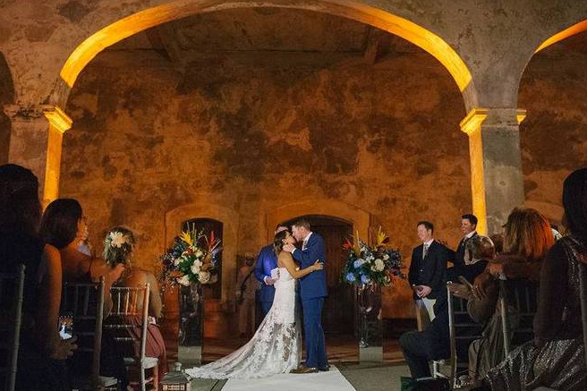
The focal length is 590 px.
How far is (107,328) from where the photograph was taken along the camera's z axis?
3.23 metres

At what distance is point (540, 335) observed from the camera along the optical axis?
237cm

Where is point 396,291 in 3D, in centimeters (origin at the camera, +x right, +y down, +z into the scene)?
(180, 167, 1033)

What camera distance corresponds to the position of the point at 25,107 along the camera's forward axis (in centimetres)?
600

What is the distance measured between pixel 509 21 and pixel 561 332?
4.82m

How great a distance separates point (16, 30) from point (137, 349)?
407cm

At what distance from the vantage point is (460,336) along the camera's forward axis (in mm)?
3491

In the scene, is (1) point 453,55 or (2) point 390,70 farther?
(2) point 390,70

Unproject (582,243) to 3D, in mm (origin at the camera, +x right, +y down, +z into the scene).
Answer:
(1125, 189, 2329)

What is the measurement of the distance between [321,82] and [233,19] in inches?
84.6

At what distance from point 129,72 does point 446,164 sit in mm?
5901

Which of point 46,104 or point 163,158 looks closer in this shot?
point 46,104

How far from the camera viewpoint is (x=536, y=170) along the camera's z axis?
10361 millimetres

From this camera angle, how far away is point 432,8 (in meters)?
6.34

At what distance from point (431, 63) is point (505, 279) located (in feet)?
27.2

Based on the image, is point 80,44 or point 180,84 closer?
point 80,44

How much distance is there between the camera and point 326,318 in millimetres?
11881

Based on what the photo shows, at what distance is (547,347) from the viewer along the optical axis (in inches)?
96.8

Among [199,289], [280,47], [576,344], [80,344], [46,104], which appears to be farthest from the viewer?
[280,47]

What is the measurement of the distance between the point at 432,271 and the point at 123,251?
368 cm

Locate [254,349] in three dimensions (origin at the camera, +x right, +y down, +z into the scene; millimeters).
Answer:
(-442, 1739, 6619)

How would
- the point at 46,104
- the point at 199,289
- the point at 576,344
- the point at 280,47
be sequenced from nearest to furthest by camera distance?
1. the point at 576,344
2. the point at 46,104
3. the point at 199,289
4. the point at 280,47

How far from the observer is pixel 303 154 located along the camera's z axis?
34.3ft
